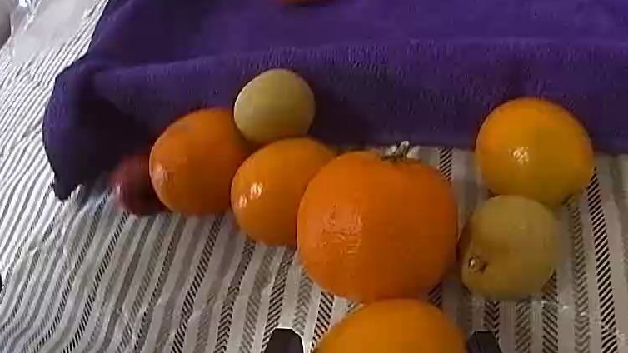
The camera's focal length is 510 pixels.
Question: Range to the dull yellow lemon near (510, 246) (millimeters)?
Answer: About 122 millimetres.

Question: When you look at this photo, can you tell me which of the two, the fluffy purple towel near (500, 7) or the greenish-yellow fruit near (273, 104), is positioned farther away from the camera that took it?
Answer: The fluffy purple towel.

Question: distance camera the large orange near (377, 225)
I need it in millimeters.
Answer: About 120 millimetres.

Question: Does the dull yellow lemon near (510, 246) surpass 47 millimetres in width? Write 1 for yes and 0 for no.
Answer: 0

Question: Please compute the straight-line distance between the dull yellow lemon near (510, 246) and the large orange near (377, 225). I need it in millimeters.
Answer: About 33 millimetres.

